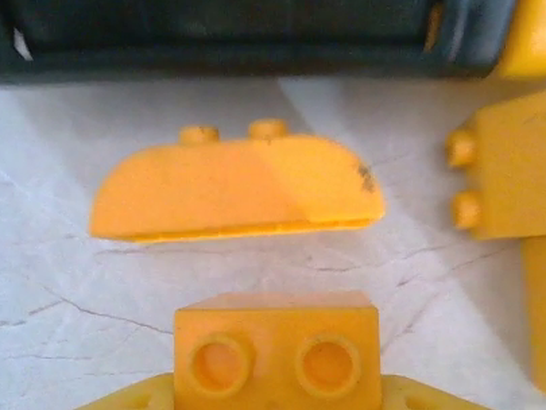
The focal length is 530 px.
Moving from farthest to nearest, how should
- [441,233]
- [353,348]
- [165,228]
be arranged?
1. [441,233]
2. [165,228]
3. [353,348]

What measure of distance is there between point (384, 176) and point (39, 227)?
0.096 metres

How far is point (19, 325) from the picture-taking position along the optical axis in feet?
0.474

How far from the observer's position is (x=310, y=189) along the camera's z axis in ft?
0.364

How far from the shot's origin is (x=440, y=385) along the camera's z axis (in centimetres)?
13.5

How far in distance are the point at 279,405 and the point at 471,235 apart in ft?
0.267

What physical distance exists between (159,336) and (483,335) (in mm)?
85

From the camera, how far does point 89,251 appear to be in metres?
0.145

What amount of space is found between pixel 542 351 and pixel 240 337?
0.278 ft

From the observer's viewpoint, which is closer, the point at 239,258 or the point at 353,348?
the point at 353,348

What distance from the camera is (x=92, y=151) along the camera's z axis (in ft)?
0.488

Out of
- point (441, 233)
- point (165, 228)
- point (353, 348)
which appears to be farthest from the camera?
point (441, 233)

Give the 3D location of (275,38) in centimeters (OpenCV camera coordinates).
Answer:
(0.1, -3.6, 11.5)

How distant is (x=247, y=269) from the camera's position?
0.142 m

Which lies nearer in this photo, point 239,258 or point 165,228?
point 165,228

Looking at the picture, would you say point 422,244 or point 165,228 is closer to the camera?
point 165,228

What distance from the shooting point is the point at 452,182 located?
0.464 ft

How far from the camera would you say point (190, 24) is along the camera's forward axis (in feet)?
0.374

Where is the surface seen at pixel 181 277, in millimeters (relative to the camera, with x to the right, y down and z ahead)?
(-25, 19, 143)

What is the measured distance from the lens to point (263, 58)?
4.52 inches

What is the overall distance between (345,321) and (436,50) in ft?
0.203

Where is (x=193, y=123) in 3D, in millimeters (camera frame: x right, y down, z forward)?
(-22, -23, 148)
